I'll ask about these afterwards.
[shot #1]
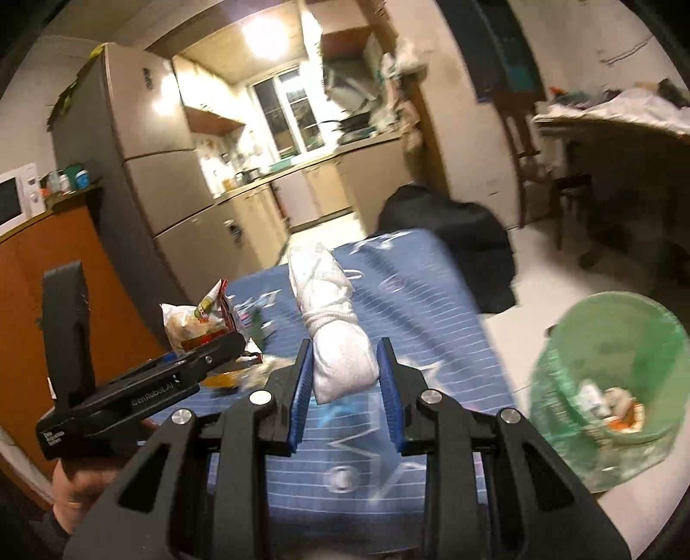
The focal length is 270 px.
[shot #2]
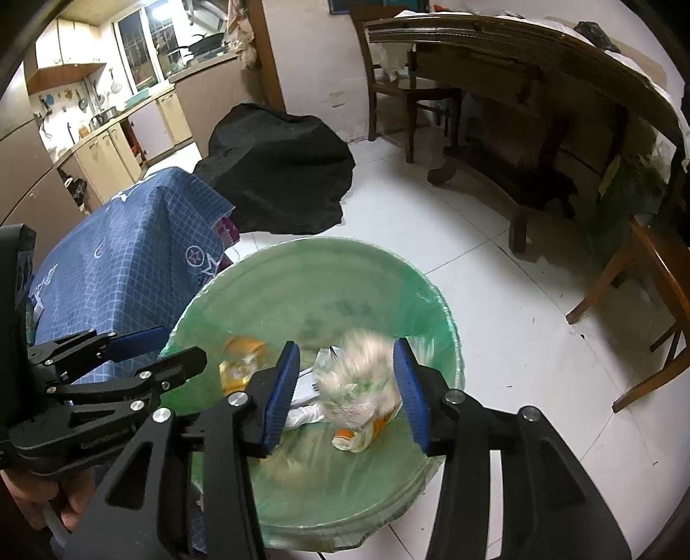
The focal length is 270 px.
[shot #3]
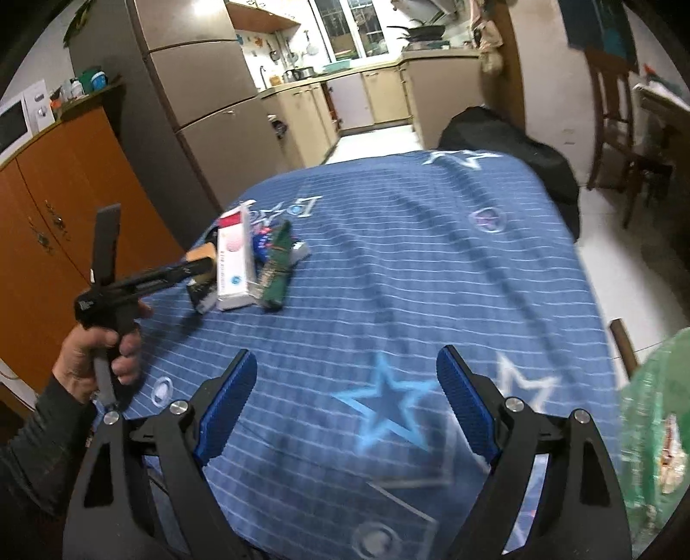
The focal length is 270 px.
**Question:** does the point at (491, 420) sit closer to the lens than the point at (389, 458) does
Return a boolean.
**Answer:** True

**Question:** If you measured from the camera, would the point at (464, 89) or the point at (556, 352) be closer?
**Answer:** The point at (556, 352).

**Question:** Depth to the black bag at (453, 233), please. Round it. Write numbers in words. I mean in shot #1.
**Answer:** One hundred seventeen centimetres.

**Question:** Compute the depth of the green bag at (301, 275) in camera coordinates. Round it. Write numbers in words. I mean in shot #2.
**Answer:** Twenty-eight centimetres.

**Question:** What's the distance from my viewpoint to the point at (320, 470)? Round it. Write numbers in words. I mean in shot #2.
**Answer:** Nineteen centimetres.

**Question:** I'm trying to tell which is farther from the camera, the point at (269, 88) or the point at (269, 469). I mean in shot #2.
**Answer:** The point at (269, 88).

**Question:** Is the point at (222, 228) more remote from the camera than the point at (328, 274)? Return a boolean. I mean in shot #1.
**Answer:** True

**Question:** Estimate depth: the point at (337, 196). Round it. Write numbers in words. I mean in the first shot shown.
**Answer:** Three hundred twenty-four centimetres.

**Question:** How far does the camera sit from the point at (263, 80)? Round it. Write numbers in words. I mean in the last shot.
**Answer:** Two hundred three centimetres.

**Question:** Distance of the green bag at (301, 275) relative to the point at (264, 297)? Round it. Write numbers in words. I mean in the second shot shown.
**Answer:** Five centimetres.

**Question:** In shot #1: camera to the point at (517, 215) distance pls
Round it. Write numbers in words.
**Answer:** One hundred fifty-five centimetres.

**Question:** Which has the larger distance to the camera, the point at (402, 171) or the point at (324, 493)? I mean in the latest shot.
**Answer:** The point at (402, 171).

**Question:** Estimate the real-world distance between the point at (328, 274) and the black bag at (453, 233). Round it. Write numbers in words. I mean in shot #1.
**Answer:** One hundred eighteen centimetres.

